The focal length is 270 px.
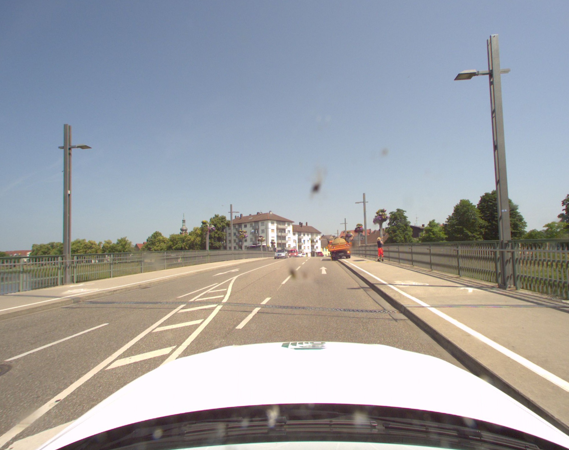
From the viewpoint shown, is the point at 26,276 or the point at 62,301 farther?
the point at 26,276

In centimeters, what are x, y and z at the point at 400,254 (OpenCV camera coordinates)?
(735, 185, 1641)

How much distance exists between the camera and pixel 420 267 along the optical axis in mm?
13738

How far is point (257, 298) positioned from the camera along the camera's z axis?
7869mm

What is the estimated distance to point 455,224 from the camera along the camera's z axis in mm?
69960

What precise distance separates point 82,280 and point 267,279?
8551 millimetres

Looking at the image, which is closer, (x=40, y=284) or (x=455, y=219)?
(x=40, y=284)

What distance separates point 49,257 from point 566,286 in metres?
16.6

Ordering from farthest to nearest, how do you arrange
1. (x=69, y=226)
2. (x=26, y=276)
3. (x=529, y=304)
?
1. (x=69, y=226)
2. (x=26, y=276)
3. (x=529, y=304)

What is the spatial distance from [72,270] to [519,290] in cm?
1657

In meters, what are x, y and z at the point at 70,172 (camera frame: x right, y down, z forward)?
(-9.46, -2.27, 12.71)

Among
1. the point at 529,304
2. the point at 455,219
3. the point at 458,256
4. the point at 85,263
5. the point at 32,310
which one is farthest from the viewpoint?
the point at 455,219

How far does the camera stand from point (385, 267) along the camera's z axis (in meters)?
14.8

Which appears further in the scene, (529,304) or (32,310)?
(32,310)

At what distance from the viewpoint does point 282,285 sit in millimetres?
10226

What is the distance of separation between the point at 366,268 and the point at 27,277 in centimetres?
1505

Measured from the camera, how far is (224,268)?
71.9 ft

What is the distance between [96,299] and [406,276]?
11435 mm

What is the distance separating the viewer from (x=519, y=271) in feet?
21.1

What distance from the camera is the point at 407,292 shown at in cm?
729

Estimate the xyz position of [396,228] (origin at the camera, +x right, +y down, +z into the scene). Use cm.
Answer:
(3003, 89, 6976)

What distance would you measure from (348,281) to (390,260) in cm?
915

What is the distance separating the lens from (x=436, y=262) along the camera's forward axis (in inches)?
444
